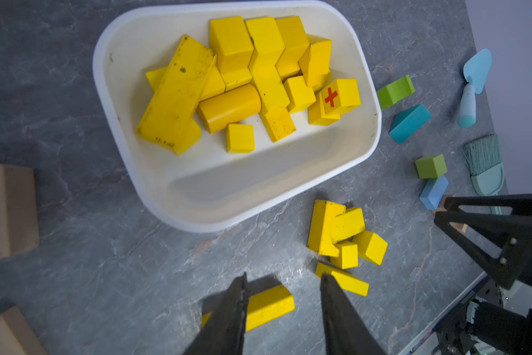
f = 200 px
Lining up the fingers on the cylinder means moving them 51 mm to the left and 54 mm up.
The Euclidean distance from the gripper fingertips to the red-crossed cube is 189 mm.
The approach-axis offset between the TCP and the white tray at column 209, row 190 is 120 mm.
Projected onto the approach axis, the distance from the fingertips to the cylinder comes to 143 mm.
To line up with the white tray, the gripper must shift left.
